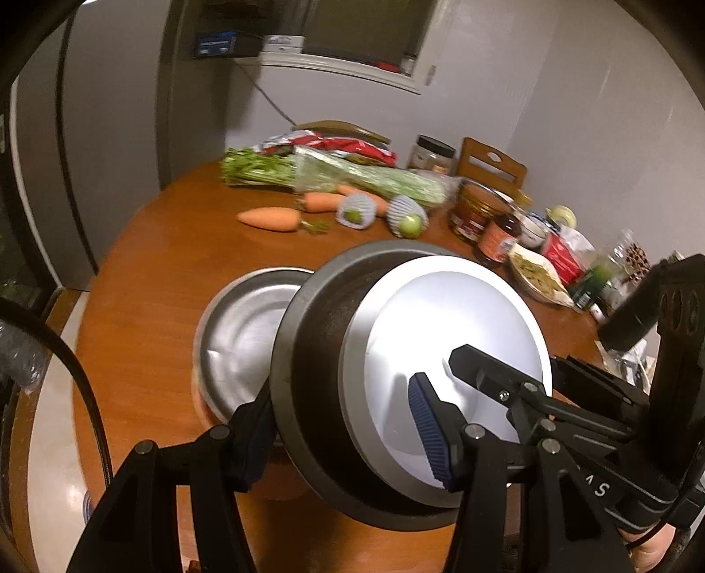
**Between the spot at pixel (200, 161) and the spot at pixel (506, 209), which is at greater depth?**
The farther one is the spot at pixel (200, 161).

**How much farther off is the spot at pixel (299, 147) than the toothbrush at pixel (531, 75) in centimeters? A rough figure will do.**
There isn't a toothbrush in this view.

